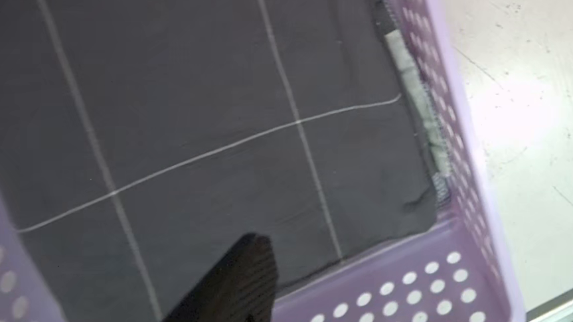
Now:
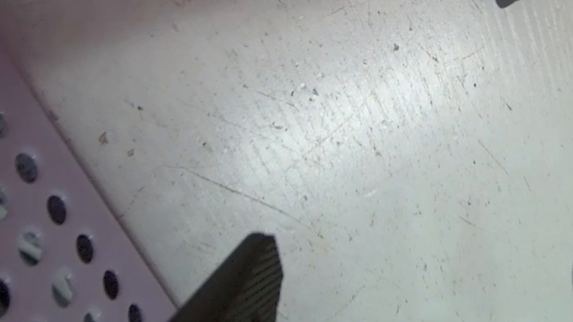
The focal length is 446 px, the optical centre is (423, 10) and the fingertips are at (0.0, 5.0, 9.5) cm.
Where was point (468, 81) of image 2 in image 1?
out of view
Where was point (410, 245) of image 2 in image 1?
[560, 115]
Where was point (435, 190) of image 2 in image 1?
out of view
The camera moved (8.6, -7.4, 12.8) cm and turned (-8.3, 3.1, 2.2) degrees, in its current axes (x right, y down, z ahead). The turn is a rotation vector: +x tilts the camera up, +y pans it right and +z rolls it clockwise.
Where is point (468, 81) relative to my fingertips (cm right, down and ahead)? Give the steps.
In image 1: out of view, so can't triangulate
Depth ≈ 18.0 cm
Right of the camera ≈ 1.8 cm
Down from the camera ≈ 2.7 cm
Offset = (right, down, depth) − fingertips = (1.8, 2.7, 18.0) − (0.0, 5.0, 9.5) = (1.8, -2.3, 8.5) cm
Between the fingers? no
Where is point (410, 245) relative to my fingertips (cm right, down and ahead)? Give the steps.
In image 1: (560, 115)
Lens distortion: small
Without the rotation = (560, 115) rotated by (8.3, -3.1, -2.2) degrees = (534, 43)
Disparity in y = 43 − 245 = -202 px
Pixels from centre = 43 − 10 = 33 px
Depth = (focal length × move down − pixels from centre × move ahead) ÷ disparity = (446 × (-7.4) − 33 × 12.8) ÷ (-202) = (-3300.4 − 422.4) ÷ (-202) = -3722.8 ÷ (-202) = 18.4 cm
Right of the camera ≈ -0.5 cm
Down from the camera ≈ 9.1 cm
Offset = (right, down, depth) − fingertips = (-0.5, 9.1, 18.4) − (0.0, 5.0, 9.5) = (-0.5, 4.1, 8.9) cm
Between the fingers? no
